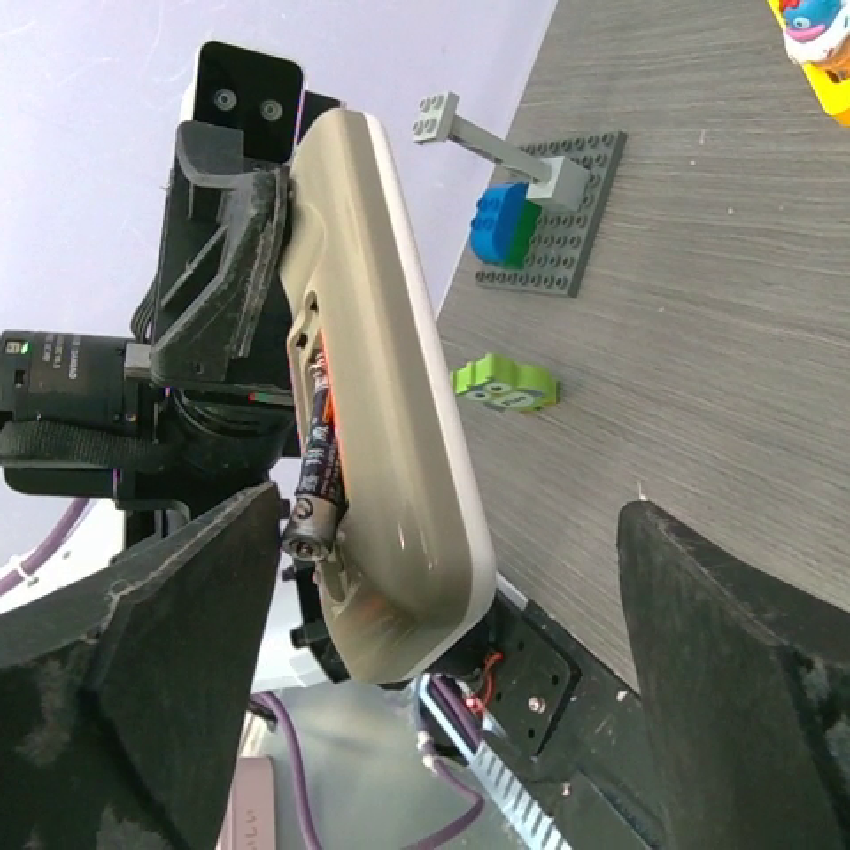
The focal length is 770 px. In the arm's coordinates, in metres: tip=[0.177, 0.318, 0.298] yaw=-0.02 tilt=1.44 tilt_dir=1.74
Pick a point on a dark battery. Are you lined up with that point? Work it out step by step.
Dark battery: pixel (317, 464)
Going straight down, the gripper lands at: (445, 514)
Error right in the picture ≈ -0.015 m
Error up in the picture ≈ 0.011 m
Picture right, in the arm's axes = (cos(yaw), sin(yaw)) = (cos(-0.02), sin(-0.02)) = (1.000, -0.020)
Picture up, in the arm's axes = (-sin(yaw), cos(yaw)) = (0.020, 1.000)
Move = error right · picture right + error up · picture up = -0.015 · (1.000, -0.020) + 0.011 · (0.020, 1.000) = (-0.015, 0.011) m
Goal = tip + move = (0.177, 0.318) + (-0.015, 0.011) = (0.162, 0.329) m
Distance to move = √((-0.015)² + 0.011²) = 0.019 m
Lined up (within 0.02 m)? 0.019 < 0.02, so yes
